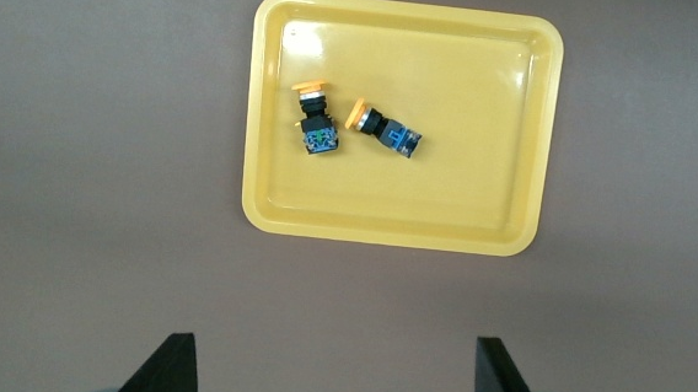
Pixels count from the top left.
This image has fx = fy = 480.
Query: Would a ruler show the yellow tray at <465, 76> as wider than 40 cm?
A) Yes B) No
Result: B
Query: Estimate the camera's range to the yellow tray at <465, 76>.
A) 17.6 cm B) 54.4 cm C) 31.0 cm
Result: B
